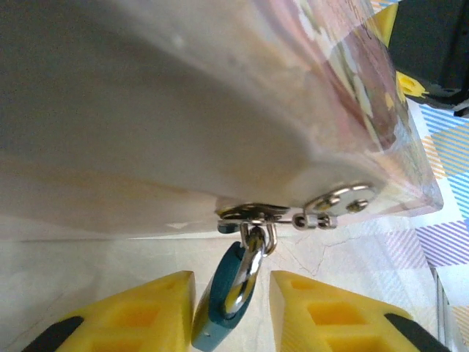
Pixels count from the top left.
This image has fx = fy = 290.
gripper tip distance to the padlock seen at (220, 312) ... 13 millimeters.
